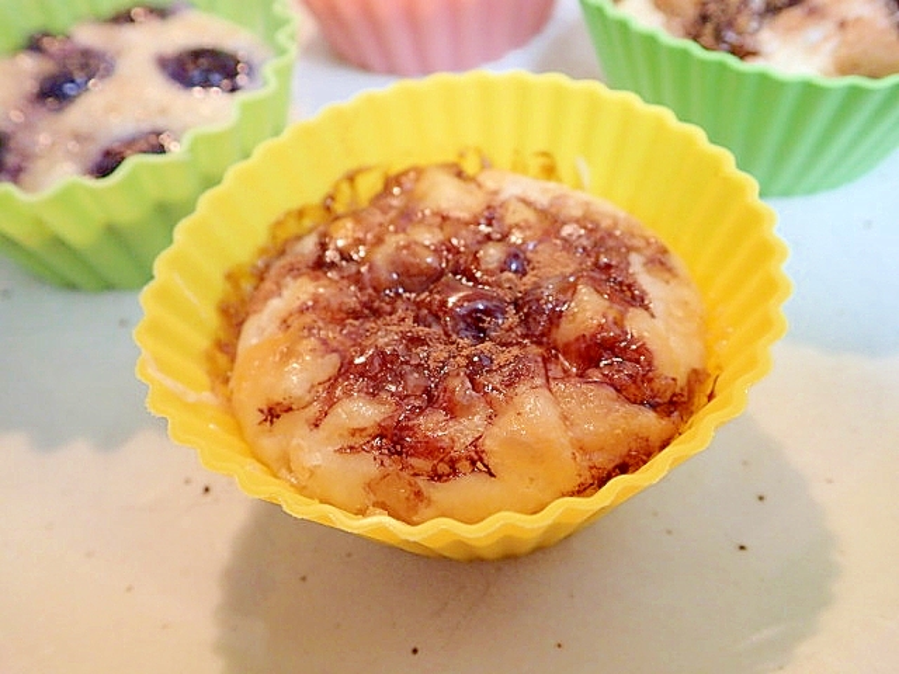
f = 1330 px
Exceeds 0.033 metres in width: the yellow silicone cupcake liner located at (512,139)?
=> yep
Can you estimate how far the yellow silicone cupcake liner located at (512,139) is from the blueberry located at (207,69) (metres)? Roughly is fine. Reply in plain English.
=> I'd say 0.05 metres.
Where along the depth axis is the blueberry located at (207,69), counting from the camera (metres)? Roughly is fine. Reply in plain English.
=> Approximately 0.19 metres.
